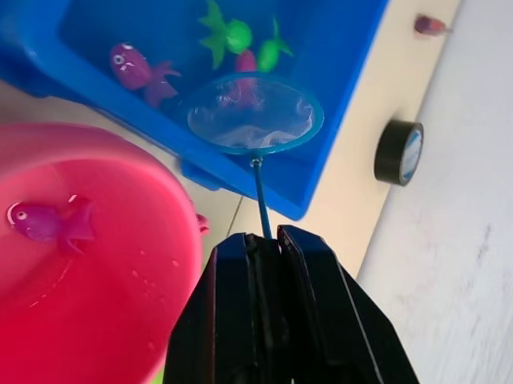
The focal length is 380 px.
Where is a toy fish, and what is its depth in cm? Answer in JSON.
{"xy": [135, 73], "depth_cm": 18.7}
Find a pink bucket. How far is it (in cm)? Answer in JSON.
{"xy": [50, 337], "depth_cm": 17.0}
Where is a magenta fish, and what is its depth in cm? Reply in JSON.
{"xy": [39, 222], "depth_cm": 17.0}
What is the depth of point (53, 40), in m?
0.106
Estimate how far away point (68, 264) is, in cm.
18.7
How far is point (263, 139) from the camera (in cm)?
17.2
